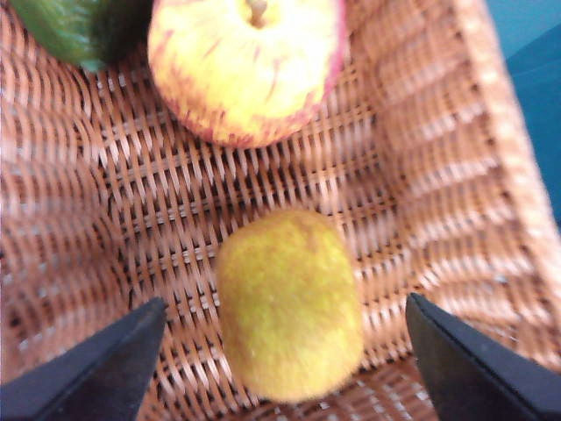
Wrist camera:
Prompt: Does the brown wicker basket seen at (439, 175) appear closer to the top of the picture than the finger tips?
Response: Yes.

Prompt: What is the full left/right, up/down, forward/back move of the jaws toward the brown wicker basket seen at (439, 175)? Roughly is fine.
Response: Right: 64 mm / up: 25 mm / forward: 60 mm.

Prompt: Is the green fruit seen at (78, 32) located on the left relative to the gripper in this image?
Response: Yes.

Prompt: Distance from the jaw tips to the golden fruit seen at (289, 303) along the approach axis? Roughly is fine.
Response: 15 mm.

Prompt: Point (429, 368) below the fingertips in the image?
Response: Yes.

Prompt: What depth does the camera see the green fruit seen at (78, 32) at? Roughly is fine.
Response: 148 mm.

